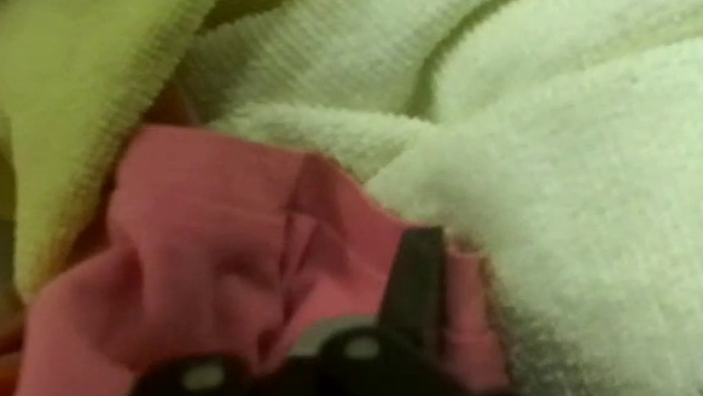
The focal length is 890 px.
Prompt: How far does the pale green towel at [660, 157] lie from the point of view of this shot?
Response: 5.1 in.

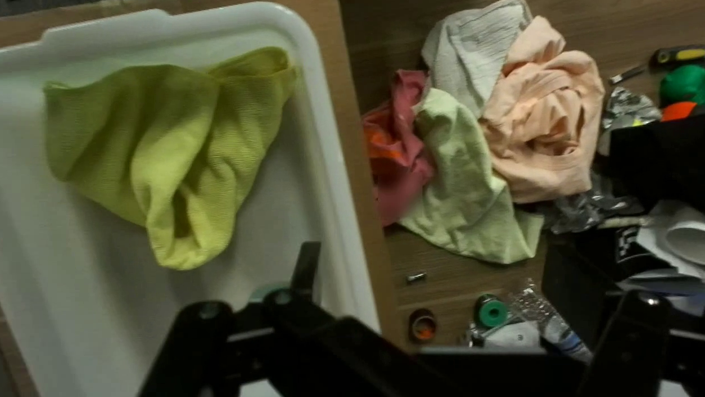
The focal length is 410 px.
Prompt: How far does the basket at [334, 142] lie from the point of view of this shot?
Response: 11.8 in.

